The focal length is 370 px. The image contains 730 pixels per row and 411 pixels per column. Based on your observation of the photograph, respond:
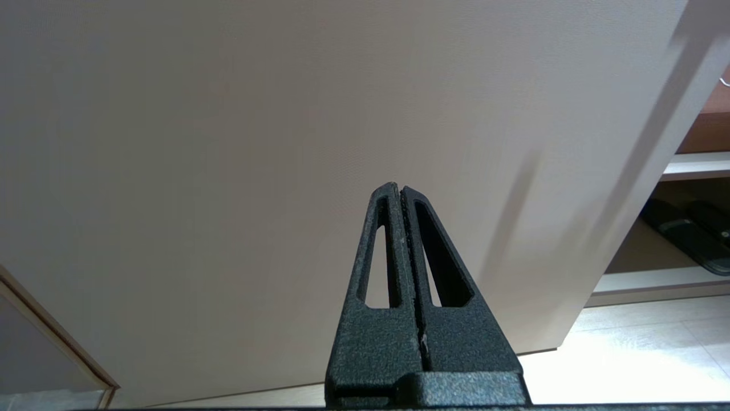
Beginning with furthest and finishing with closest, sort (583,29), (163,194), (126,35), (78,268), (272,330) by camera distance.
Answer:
(272,330), (78,268), (163,194), (583,29), (126,35)

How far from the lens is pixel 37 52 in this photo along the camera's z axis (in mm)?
349

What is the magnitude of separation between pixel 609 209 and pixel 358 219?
40.1 cm

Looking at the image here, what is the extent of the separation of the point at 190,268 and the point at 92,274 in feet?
0.450

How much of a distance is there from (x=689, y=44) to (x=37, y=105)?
714 mm

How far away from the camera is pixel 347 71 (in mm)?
393

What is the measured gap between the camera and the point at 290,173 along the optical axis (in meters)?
0.466

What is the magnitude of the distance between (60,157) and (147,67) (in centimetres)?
16.1

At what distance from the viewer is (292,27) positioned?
14.18 inches

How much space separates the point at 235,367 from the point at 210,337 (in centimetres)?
11.6

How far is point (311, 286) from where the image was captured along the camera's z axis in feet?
1.998

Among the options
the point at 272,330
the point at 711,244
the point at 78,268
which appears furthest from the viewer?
the point at 711,244

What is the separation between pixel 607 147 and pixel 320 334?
1.832 ft

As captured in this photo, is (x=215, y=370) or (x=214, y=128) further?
(x=215, y=370)

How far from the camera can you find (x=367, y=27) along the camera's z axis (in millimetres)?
369

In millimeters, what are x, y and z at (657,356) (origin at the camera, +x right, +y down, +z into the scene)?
(680, 339, 858)

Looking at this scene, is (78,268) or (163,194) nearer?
(163,194)

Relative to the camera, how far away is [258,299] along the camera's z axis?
2.014 ft

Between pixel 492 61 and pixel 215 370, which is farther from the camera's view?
pixel 215 370

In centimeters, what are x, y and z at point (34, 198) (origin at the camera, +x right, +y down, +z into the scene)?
(-39.9, -1.5, 44.6)

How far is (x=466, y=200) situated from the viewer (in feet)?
1.747

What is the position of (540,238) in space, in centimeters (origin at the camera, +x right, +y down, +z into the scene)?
(28.8, 4.5, 60.8)

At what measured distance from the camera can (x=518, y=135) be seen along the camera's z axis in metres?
0.474
